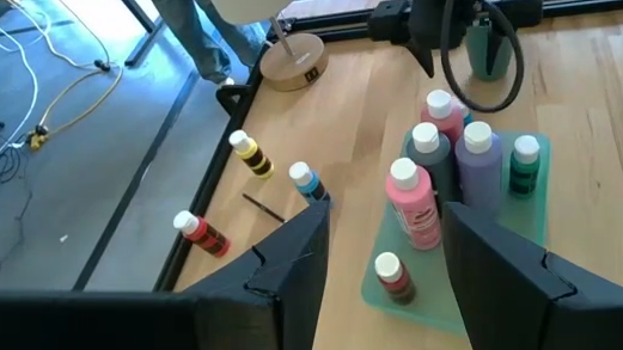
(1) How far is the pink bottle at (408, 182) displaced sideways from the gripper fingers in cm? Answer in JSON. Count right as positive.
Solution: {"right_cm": 4.9}
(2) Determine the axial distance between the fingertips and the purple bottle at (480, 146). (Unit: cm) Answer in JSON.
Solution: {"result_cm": 27.6}
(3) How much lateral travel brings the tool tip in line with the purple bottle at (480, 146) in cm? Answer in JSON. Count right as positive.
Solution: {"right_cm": 12.2}
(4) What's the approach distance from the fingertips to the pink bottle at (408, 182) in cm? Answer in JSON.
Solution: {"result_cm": 26.4}
